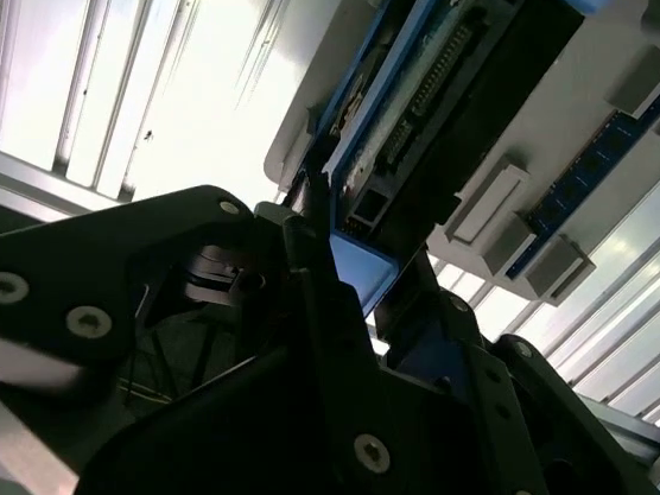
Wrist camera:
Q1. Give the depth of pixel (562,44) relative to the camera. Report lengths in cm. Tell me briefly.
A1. Close to 9.3 centimeters.

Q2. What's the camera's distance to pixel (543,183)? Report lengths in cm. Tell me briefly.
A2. Depth: 27.7 centimeters.

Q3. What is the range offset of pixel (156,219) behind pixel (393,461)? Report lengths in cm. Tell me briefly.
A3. My estimate is 2.7 centimeters.

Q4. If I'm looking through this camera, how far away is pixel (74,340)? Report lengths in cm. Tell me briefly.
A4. Estimated at 6.1 centimeters.

